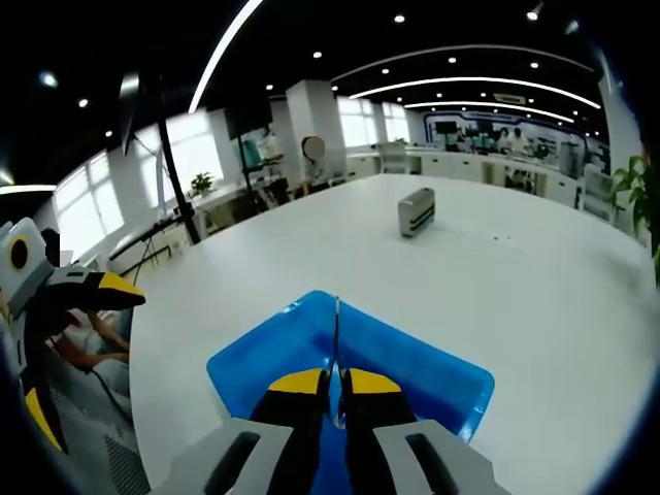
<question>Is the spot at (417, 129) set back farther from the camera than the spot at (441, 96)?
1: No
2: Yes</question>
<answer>2: Yes</answer>
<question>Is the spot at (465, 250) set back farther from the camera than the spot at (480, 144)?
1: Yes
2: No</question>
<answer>2: No</answer>
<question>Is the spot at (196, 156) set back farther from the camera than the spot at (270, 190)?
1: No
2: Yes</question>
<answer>2: Yes</answer>
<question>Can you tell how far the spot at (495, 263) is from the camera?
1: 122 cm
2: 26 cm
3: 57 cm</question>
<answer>2: 26 cm</answer>
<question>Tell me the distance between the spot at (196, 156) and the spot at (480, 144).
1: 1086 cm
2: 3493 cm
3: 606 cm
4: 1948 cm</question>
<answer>3: 606 cm</answer>
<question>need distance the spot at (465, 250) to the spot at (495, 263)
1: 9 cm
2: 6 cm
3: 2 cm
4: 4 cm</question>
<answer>2: 6 cm</answer>
